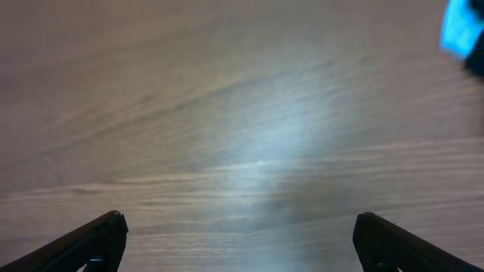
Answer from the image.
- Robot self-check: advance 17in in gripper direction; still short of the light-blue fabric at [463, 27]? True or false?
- False.
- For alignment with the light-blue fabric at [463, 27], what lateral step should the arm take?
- Probably 268mm right.
